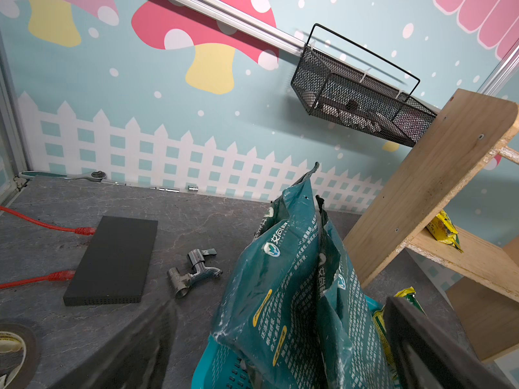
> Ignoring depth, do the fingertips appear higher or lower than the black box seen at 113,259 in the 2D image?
lower
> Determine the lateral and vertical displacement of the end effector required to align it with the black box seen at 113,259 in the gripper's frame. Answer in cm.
28.8 to the left and 18.9 down
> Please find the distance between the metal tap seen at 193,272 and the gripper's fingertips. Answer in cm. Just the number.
40.6
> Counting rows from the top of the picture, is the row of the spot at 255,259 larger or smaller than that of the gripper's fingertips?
smaller
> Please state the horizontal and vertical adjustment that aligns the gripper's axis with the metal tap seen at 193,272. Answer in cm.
17.0 to the left and 25.7 down
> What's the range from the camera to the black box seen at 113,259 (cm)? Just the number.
38.4
